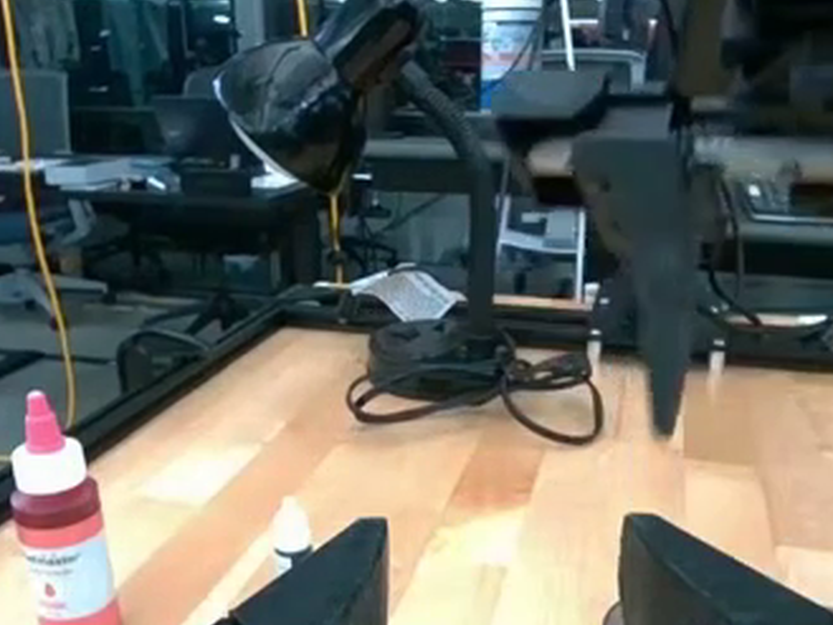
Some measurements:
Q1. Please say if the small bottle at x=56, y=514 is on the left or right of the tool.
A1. Left.

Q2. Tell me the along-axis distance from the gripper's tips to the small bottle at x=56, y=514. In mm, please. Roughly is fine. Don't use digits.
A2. Two hundred eight millimetres.

